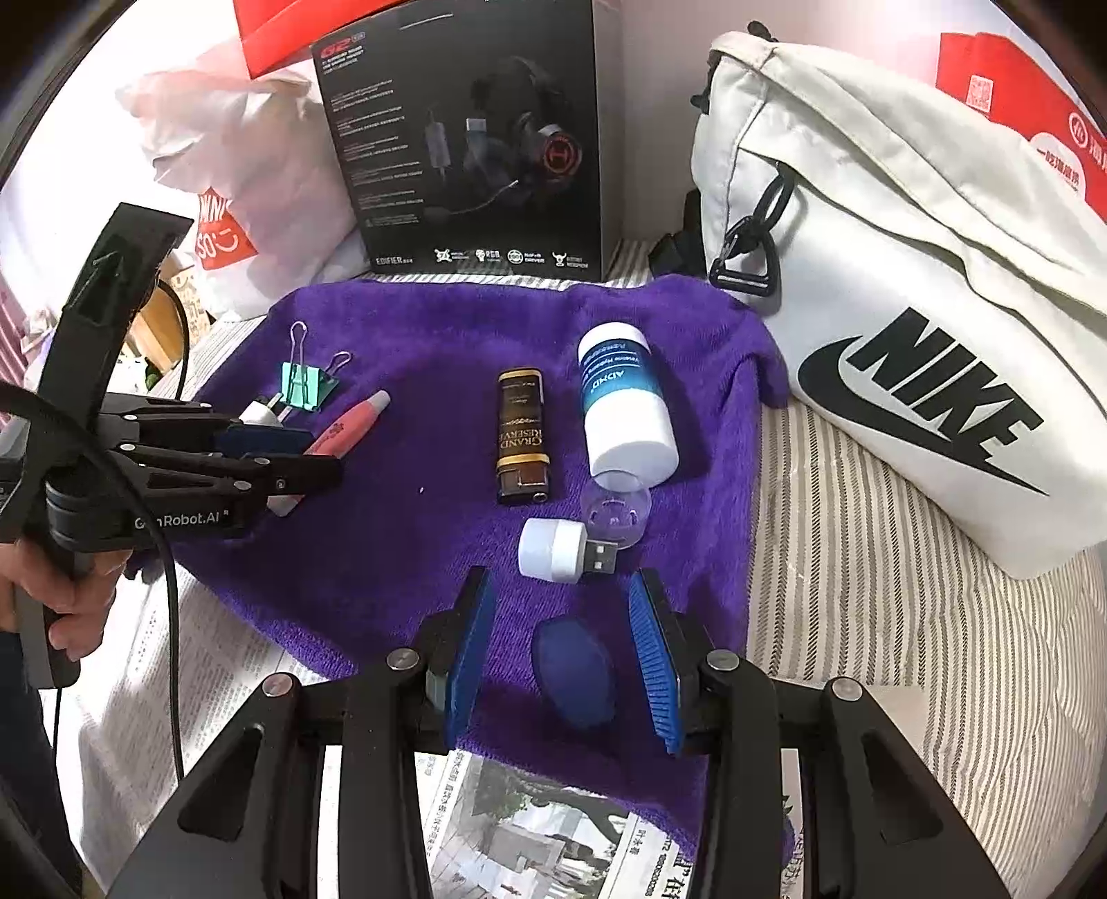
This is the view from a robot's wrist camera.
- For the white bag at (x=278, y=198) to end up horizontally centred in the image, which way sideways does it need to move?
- right
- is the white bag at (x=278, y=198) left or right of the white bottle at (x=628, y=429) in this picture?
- left
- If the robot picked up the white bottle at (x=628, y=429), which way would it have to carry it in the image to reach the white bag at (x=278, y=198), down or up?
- up
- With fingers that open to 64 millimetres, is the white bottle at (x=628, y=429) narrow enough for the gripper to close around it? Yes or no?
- yes
